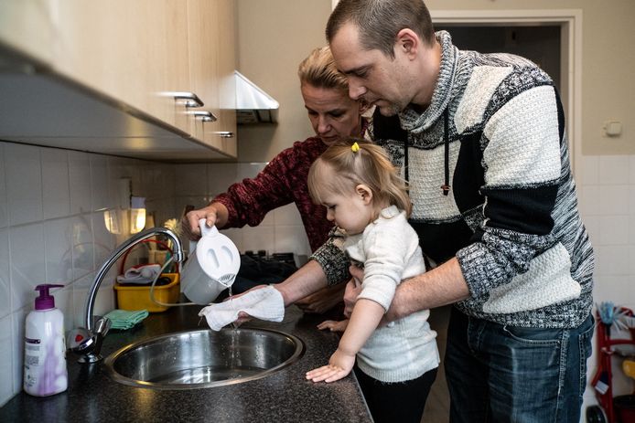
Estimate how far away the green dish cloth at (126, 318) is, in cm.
145.2
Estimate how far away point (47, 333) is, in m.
0.99
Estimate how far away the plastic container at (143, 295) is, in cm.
158.4
